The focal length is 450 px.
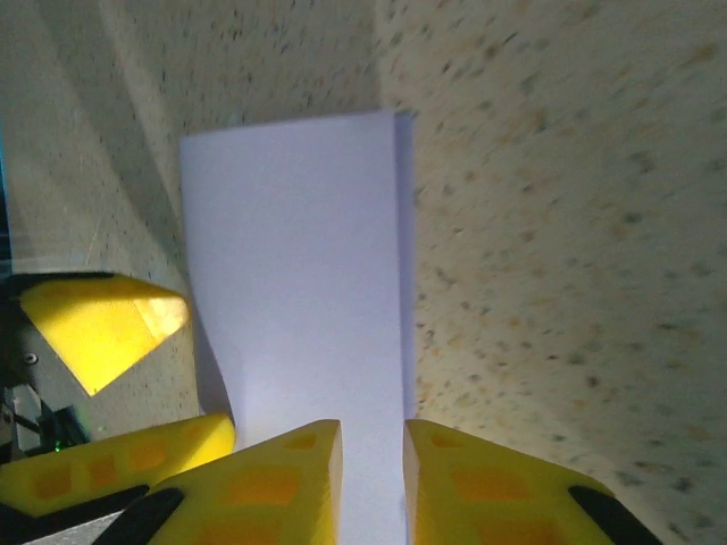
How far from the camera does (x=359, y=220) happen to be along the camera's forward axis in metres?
0.13

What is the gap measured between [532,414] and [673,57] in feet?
0.26

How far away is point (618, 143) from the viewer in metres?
0.09

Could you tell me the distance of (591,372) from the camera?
9.5 centimetres

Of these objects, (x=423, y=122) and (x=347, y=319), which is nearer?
(x=423, y=122)

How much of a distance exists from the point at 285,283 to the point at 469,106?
0.264ft

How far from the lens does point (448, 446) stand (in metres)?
0.08

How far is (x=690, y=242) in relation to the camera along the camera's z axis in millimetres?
81

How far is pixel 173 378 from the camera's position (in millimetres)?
245

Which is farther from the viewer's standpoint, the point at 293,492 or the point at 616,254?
the point at 616,254

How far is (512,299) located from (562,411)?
0.03m

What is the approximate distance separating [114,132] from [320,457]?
259 millimetres

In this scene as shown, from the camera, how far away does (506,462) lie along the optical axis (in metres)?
0.07

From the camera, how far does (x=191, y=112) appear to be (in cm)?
19.5

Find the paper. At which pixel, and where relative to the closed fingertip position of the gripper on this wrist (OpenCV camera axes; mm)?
(301,285), offset (-22, -32, 54)

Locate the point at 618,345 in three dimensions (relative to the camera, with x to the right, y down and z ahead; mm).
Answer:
(52, 14, 91)

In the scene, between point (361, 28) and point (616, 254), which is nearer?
point (616, 254)

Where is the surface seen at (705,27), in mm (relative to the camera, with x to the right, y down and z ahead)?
(58, -43, 76)
